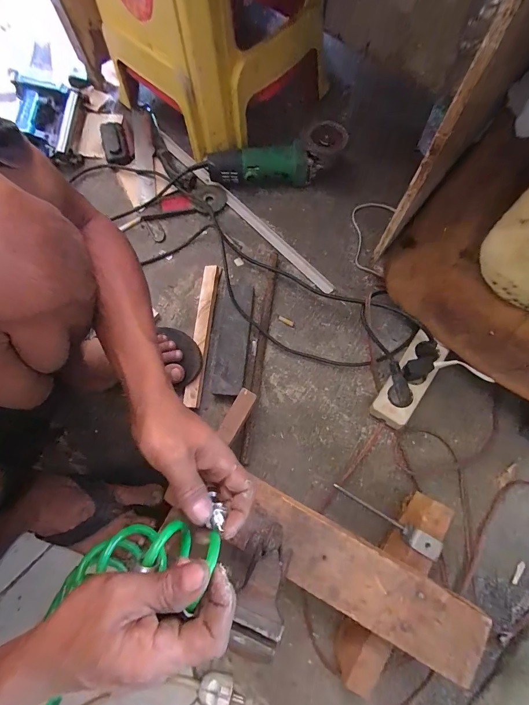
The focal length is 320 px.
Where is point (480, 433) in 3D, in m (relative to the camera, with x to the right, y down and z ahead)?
(0.350, 0.132, 0.524)

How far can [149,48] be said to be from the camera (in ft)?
1.763

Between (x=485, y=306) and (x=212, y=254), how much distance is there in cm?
46.5

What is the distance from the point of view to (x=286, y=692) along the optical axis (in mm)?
449

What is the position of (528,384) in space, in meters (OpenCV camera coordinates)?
(0.368, 0.044, 0.449)

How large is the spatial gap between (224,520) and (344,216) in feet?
1.936

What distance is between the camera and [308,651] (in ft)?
1.531

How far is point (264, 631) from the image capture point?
31.2cm

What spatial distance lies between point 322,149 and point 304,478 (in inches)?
23.31

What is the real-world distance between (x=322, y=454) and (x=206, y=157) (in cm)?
59.7

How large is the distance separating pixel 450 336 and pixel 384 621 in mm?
390

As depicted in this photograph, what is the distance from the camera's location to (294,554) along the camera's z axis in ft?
1.292

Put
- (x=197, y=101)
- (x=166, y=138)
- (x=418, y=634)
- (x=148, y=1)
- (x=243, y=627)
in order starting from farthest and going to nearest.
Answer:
1. (x=166, y=138)
2. (x=197, y=101)
3. (x=148, y=1)
4. (x=418, y=634)
5. (x=243, y=627)

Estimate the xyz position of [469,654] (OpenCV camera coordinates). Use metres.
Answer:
(0.231, 0.340, 0.363)

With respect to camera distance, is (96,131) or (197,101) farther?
(96,131)

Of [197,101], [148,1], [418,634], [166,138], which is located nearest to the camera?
[418,634]

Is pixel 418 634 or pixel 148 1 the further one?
pixel 148 1

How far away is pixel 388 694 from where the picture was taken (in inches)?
17.32

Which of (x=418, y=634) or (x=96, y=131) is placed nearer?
(x=418, y=634)

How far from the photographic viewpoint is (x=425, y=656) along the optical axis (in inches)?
14.41

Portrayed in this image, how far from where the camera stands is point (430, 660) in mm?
365

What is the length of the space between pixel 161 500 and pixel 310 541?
0.235 m

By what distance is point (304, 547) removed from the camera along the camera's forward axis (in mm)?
396
